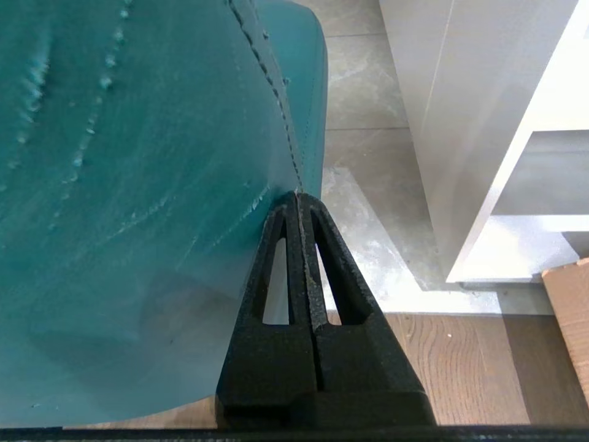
* **the surface at (380, 125) distance from lens (meters):** 1.216
* **the surface at (454, 310) depth (from camera) (meters):** 0.825
* **the surface at (478, 414) or the surface at (399, 193) farther away:** surface at (399, 193)
* **the surface at (509, 197) distance from viewpoint (meters):** 0.843
* **the surface at (449, 45) observed depth (meters):** 0.736
* **the surface at (524, 387) camera distance (meters):** 0.729
* **Euclidean distance the surface at (478, 414) to the surface at (449, 45) (meters):** 0.650
